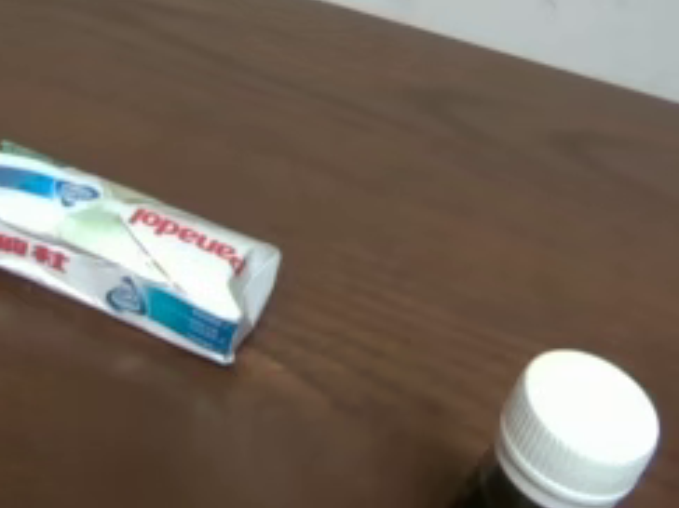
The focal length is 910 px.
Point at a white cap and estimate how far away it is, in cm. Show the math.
Location: (577, 422)
Edges: (536, 500), (616, 366)
Size in the image = √((616 − 536)² + (500 − 366)²) = 156 px
Physical size ≈ 3.4 cm
Depth = focal length × physical size / size in the image = 910 × 3.4 / 156 = 19.8 cm
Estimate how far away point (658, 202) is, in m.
0.479
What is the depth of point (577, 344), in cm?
37.3
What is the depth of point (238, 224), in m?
0.401
